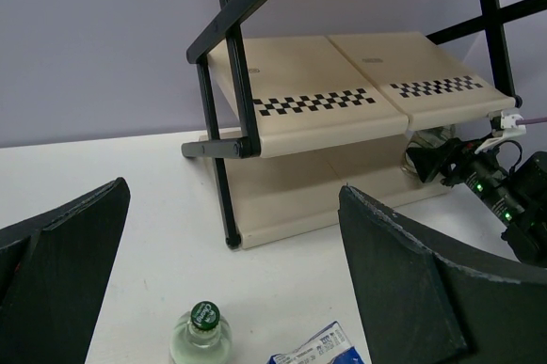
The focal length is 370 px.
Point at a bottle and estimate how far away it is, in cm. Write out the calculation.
Location: (201, 339)
Endpoints: (172, 336), (231, 336)
Size in pixels = 231 − 172 = 59 px
Actual size ≈ 5.7 cm
Distance = focal length × actual size / size in pixels = 370 × 5.7 / 59 = 35.7 cm
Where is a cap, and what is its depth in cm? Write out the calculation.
Location: (205, 315)
Endpoints: (190, 316), (219, 316)
Size in pixels = 219 − 190 = 29 px
Actual size ≈ 2.7 cm
Distance = focal length × actual size / size in pixels = 370 × 2.7 / 29 = 34.4 cm
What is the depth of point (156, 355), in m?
0.457
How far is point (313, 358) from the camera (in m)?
0.265
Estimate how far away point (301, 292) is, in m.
0.547
